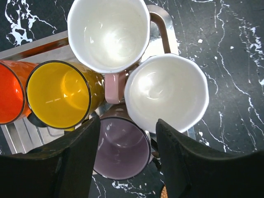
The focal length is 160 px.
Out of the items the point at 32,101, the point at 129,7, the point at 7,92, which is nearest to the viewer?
the point at 129,7

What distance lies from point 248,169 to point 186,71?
13.9 cm

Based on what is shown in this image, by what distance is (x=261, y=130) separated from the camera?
10.44 inches

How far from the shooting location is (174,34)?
0.244 metres

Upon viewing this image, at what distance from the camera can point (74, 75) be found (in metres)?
0.273

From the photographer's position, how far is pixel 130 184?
314mm

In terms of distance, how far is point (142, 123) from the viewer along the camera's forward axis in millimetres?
165

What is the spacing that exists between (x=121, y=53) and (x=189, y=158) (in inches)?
8.62

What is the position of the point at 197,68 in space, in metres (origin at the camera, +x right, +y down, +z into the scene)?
(0.064, -0.030, 0.152)

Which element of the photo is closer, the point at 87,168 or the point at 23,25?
the point at 87,168

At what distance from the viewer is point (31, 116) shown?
223mm

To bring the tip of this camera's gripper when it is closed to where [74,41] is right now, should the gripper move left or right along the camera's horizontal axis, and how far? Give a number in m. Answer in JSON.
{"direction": "left", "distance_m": 0.052}

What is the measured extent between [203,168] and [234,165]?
0.038 ft

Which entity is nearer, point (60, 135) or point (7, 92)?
point (7, 92)

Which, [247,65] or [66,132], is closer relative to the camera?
[66,132]

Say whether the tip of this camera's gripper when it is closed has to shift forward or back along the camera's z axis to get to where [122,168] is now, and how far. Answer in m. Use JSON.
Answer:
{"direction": "forward", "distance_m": 0.077}

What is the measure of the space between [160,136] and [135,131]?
0.534ft

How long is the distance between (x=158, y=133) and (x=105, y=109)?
0.174 metres

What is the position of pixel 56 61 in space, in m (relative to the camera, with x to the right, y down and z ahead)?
(-0.086, -0.046, 0.192)

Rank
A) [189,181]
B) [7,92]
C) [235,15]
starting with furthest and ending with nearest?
[7,92], [235,15], [189,181]

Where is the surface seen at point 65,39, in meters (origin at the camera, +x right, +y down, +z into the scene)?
(-0.105, -0.100, 0.265)

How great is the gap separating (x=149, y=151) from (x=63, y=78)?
0.185m

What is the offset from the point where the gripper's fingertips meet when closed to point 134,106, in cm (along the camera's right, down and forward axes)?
(0.7, -1.2, 1.7)

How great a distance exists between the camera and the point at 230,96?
26.1cm

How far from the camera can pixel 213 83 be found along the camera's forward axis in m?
0.260

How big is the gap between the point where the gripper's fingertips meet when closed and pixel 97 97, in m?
0.095

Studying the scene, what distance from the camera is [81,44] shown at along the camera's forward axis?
168 mm
